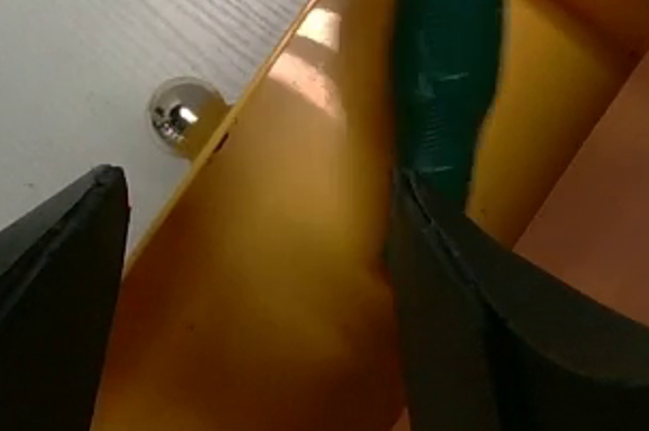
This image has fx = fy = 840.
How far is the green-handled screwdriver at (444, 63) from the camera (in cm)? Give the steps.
Actual span ≈ 3.2 cm
Edge pixels: (392, 58), (498, 69)
Span in pixels = √((498 - 392)² + (69 - 58)²) = 107 px
Depth = focal length × actual span / span in pixels = 840 × 3.2 / 107 = 25.1 cm
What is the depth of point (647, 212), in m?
0.167
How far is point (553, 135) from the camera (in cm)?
27.5
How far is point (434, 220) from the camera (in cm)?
11.6
